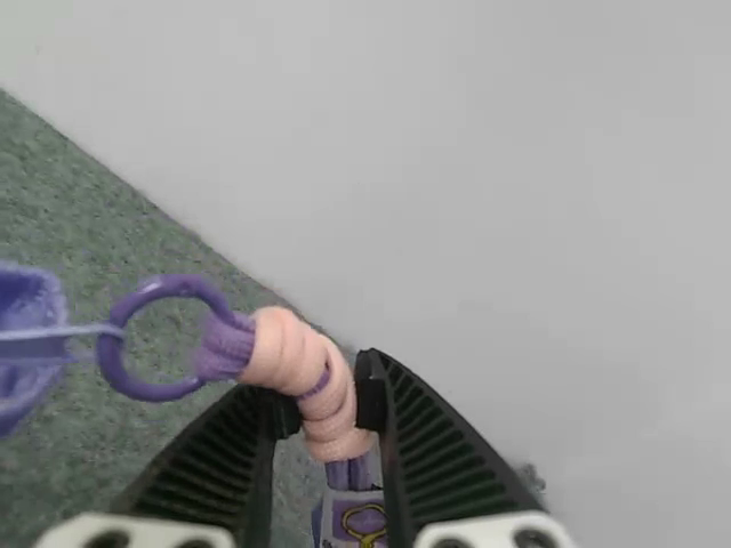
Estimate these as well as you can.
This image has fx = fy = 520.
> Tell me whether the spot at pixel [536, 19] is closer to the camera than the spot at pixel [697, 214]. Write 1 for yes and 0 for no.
1
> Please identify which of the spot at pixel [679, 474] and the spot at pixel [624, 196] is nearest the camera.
spot at pixel [624, 196]
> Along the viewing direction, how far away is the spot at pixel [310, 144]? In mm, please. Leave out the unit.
436
